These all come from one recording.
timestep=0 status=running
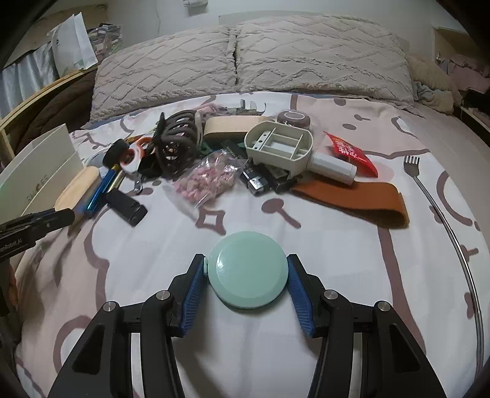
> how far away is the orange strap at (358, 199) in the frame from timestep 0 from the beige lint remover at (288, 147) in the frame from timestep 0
Close to 7.9 centimetres.
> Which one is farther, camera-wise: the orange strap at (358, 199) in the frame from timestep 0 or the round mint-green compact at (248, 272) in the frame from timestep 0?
The orange strap.
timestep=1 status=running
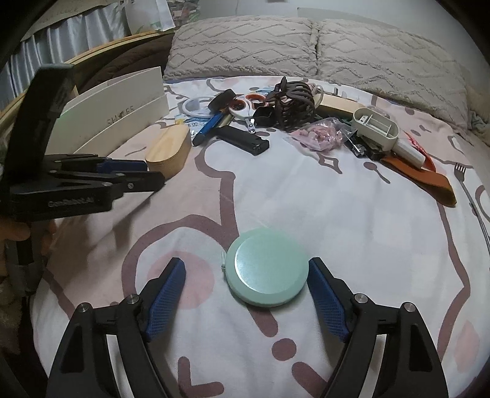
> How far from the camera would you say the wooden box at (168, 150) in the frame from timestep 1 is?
It's about 17.5 centimetres away.
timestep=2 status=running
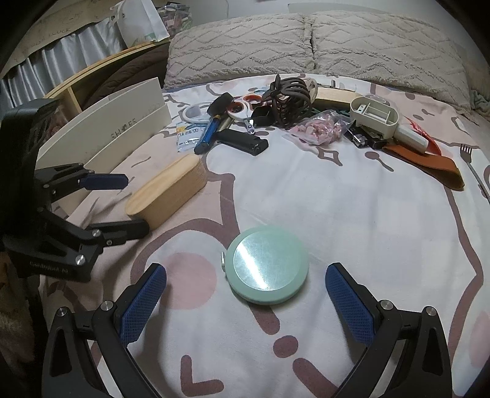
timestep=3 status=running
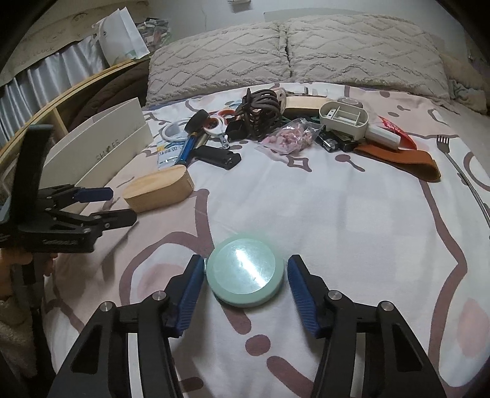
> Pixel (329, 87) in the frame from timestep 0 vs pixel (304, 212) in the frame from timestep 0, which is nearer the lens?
Pixel (304, 212) in the frame from timestep 0 is the nearer one.
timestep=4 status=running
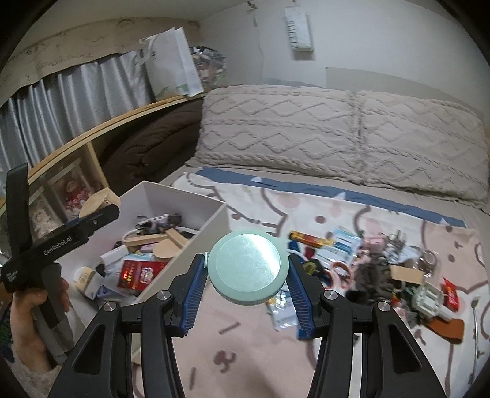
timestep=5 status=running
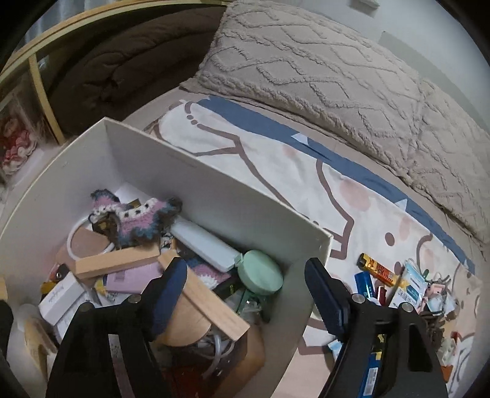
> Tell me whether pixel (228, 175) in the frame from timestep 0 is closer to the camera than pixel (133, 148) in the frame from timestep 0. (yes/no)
yes
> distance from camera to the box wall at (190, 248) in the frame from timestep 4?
26.2 centimetres or so.
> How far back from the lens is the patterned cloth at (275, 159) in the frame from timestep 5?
Looks like 29.6 centimetres.
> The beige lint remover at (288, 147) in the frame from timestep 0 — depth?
Roughly 16.5 centimetres.
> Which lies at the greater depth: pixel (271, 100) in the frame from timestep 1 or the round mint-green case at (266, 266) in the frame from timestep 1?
Pixel (271, 100) in the frame from timestep 1, by depth.
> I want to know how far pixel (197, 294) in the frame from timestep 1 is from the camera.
Estimated at 9.9 centimetres.
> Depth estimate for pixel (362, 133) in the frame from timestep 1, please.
18.1 centimetres from the camera.
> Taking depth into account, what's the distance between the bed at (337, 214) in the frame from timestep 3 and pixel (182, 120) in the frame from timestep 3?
My estimate is 44.2 centimetres.
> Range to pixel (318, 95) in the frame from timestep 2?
Close to 20.8 centimetres.
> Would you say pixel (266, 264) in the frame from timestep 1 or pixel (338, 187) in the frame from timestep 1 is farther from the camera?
My answer is pixel (338, 187) in the frame from timestep 1.
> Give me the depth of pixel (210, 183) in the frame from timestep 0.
That's 15.9 centimetres.
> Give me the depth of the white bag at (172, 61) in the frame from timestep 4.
It's about 60.3 centimetres away.
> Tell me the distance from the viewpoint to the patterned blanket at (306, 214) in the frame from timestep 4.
That's 42.2 centimetres.
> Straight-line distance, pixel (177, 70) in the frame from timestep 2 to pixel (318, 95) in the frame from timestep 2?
Roughly 72.0 centimetres.
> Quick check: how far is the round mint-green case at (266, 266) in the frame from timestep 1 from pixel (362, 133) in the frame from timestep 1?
About 19.2 centimetres, straight-line.
